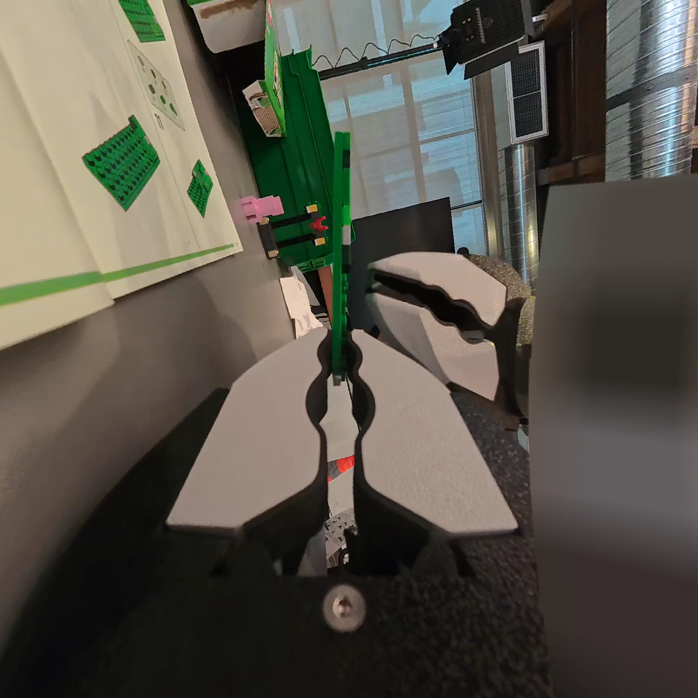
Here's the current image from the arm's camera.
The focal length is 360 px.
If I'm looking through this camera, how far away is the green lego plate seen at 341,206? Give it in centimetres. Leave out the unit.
14.2
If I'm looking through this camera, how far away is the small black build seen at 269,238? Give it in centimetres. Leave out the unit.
45.2
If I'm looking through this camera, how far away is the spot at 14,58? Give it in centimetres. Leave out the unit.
8.1
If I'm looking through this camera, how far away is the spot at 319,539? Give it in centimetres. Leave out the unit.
32.0
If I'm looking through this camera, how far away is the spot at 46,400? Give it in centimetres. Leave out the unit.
6.9
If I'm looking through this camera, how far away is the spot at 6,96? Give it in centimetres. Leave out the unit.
6.0
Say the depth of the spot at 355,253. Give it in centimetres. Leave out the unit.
289.1
